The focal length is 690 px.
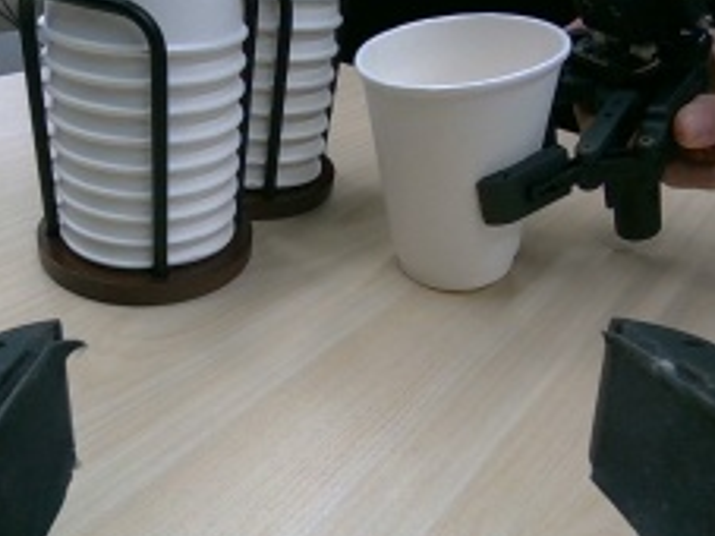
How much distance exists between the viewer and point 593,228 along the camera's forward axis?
0.428m

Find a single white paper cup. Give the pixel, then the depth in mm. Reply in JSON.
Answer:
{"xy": [458, 149], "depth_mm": 297}

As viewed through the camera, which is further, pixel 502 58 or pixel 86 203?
pixel 502 58

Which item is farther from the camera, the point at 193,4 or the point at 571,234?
the point at 571,234

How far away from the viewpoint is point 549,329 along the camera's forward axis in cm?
33.1

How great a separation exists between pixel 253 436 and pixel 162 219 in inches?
3.93

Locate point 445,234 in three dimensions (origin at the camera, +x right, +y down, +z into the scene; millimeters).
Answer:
(39, -15, 323)

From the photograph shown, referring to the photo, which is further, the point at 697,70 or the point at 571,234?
the point at 571,234

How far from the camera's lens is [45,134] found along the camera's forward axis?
0.934 ft

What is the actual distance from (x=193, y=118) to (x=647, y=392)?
22.3cm

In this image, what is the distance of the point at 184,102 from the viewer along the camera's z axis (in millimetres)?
268

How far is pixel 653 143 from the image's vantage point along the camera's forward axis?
289mm

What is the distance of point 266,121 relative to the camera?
1.158 ft

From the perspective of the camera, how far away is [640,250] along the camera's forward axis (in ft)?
1.352

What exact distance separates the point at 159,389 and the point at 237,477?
0.172ft

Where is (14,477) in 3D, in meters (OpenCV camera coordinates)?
(-0.039, 0.024, 0.073)

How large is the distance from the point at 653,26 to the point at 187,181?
210 mm

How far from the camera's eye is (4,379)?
0.248 feet
